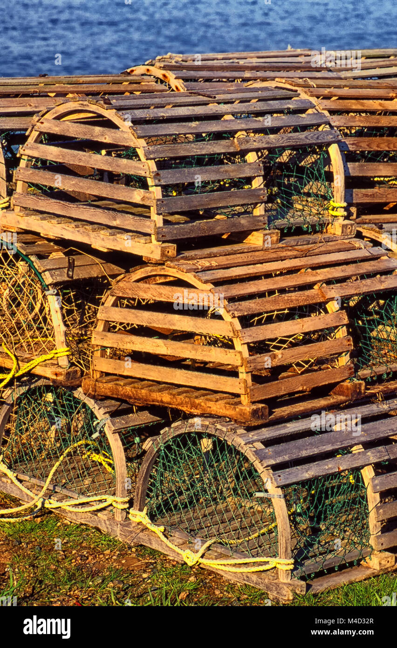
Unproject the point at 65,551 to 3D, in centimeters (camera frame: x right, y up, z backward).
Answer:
(-99, -168, -664)

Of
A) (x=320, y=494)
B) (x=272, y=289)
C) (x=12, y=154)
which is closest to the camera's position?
(x=272, y=289)

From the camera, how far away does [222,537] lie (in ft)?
21.6

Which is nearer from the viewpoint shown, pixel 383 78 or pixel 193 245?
pixel 193 245

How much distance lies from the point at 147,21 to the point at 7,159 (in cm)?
4395

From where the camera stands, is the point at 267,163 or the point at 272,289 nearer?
the point at 272,289

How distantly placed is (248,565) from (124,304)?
7.26ft

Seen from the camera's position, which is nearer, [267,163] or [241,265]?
[241,265]

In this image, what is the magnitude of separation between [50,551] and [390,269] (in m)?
3.27

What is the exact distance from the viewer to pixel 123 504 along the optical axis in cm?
678

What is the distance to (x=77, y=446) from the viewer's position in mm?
7934

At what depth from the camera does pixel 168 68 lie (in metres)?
9.95

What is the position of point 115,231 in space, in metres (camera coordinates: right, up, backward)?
(-0.59, 0.66, -6.40)

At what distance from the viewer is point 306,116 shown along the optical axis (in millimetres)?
6895

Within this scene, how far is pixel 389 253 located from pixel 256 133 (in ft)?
5.57

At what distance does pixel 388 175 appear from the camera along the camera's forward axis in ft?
24.9

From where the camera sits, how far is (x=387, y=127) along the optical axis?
790 cm

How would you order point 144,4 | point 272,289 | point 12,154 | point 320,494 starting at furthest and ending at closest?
point 144,4 → point 12,154 → point 320,494 → point 272,289

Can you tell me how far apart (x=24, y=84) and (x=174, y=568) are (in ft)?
16.7

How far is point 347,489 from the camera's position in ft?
22.0

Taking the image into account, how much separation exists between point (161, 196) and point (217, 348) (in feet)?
3.55

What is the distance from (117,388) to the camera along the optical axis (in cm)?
655

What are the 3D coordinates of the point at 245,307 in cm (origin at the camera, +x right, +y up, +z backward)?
(31, 11, -585)
